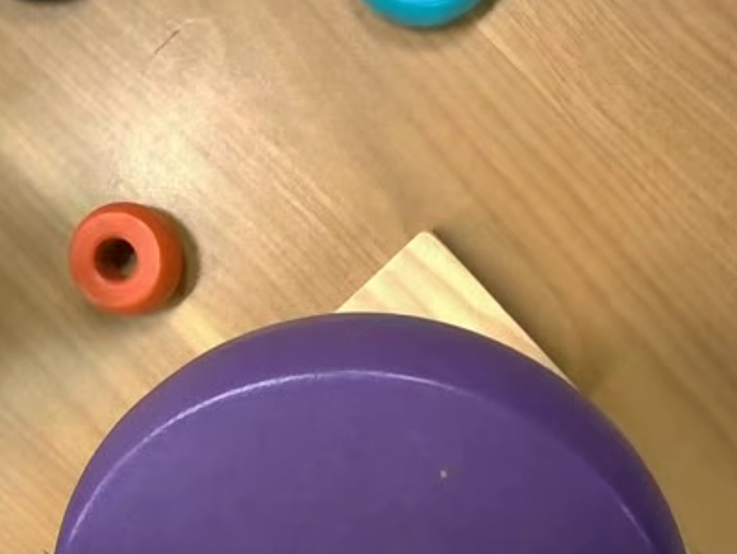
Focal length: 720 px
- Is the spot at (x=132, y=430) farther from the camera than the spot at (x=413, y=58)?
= no
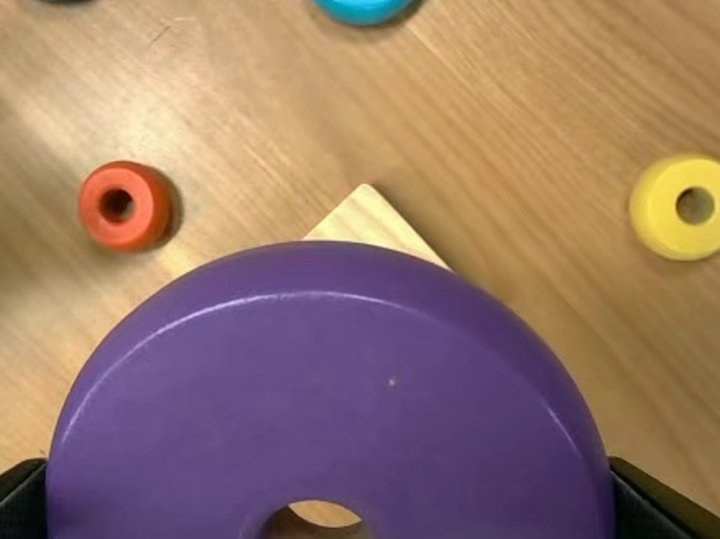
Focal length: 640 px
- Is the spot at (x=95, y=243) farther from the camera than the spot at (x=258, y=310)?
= yes
